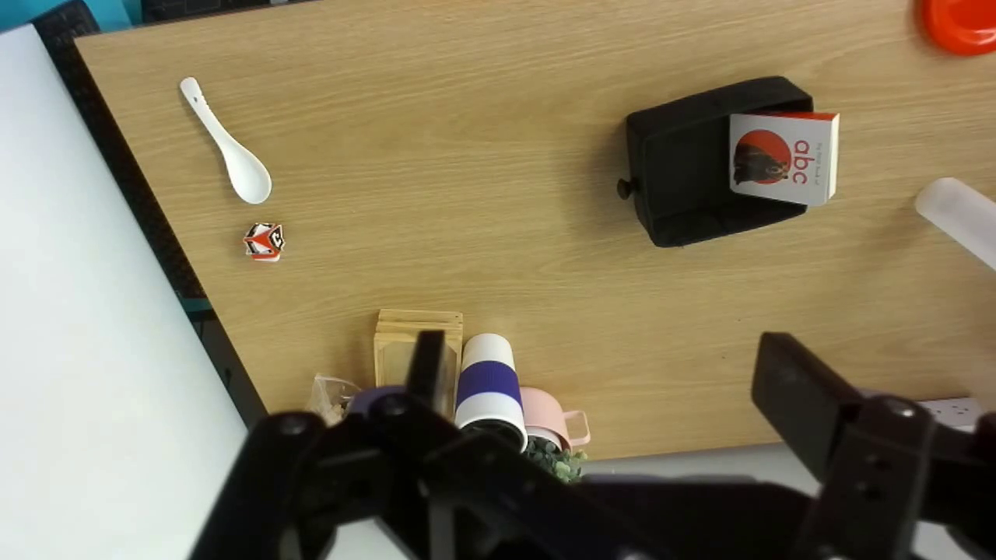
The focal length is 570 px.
> If objects in the photo were listed from top to bottom, which of the pink mug or the book would come later?
the pink mug
> Does a band rising from the image's bottom edge touch the pink mug before it touches the book?
yes
> Which way does the book travel if it's shoved outward, away from the photo's middle, left or right?
right
> In Hebrew reading order, which of the pink mug or the book would be read first?
the book
